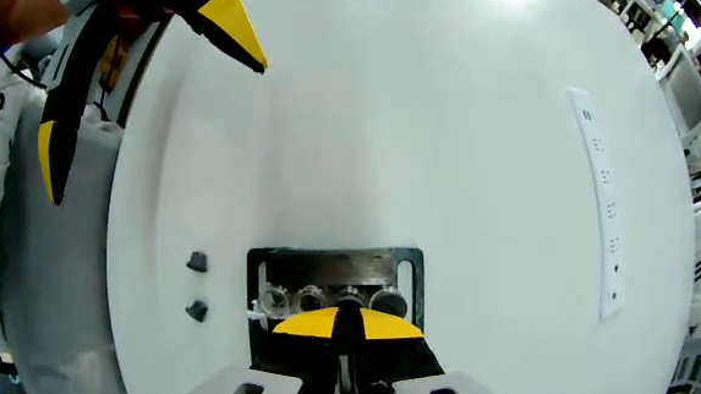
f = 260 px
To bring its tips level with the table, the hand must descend 66 mm.
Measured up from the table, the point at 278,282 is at 45 mm.
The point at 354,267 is 44 mm above the table.
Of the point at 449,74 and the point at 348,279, the point at 348,279 is higher.
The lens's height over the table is 203 mm.
